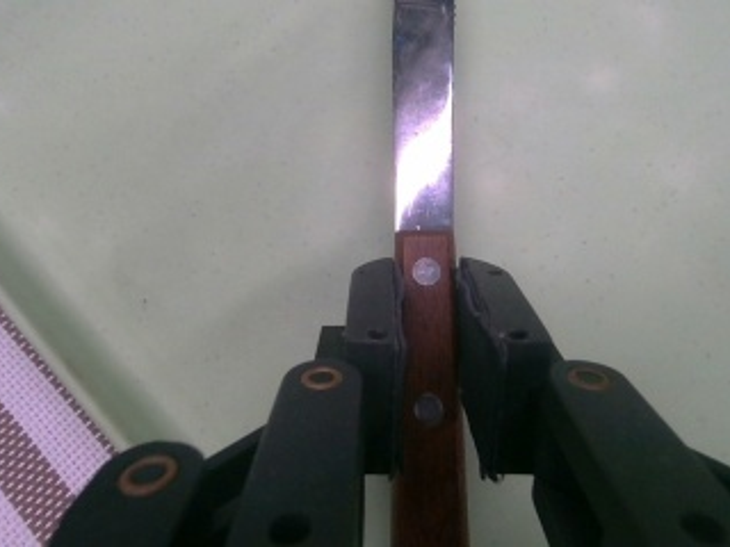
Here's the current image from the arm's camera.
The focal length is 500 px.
Given the spot at x=65, y=338 and the spot at x=304, y=60, the farther one from the lens is the spot at x=304, y=60.
From where the picture was taken, the spot at x=708, y=67 is about 14.0 cm away.
The camera sees the spot at x=92, y=404 at a depth of 11.1 cm.
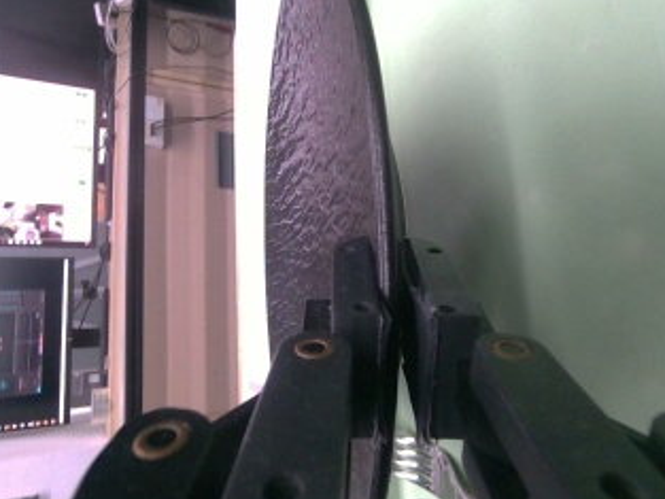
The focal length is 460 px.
Given the spot at x=621, y=217 and the spot at x=247, y=200, the farther one from the lens is the spot at x=247, y=200.
From where the picture was taken, the spot at x=253, y=446 is about 5.4 cm away.
The camera sees the spot at x=432, y=281 at a depth of 8.8 cm.
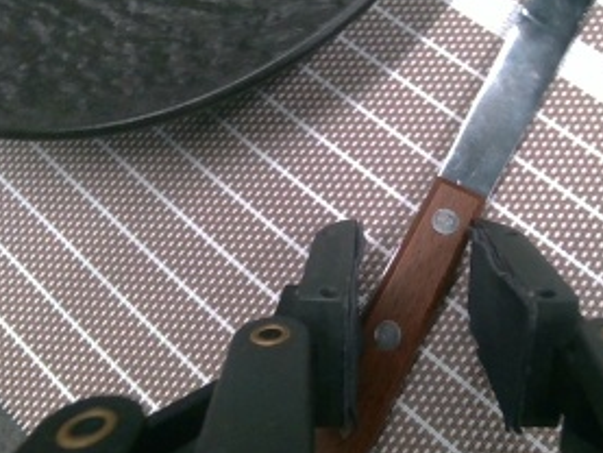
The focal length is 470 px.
Given the spot at x=564, y=59 and the spot at x=401, y=255, the farther one from the lens is the spot at x=564, y=59.
From where the picture was taken, the spot at x=92, y=277 is about 13.3 cm away.
The camera sees the spot at x=556, y=16 at a depth of 11.3 cm.
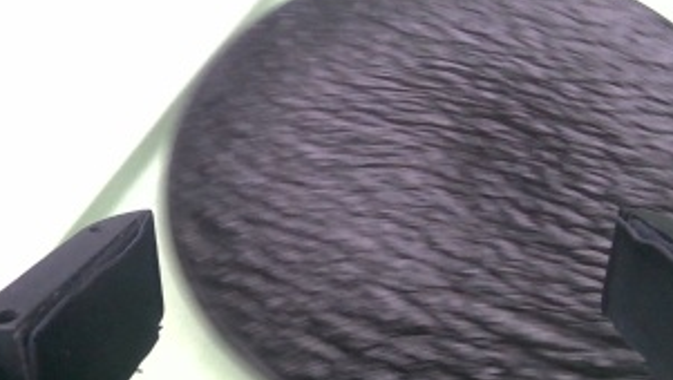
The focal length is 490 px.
Given the spot at x=551, y=336 and the spot at x=115, y=327, the farther one from the lens is the spot at x=551, y=336.
From where the picture was taken, the spot at x=242, y=186 is about 20.0 cm away.
The camera sees the spot at x=669, y=48 at a depth of 21.0 cm.
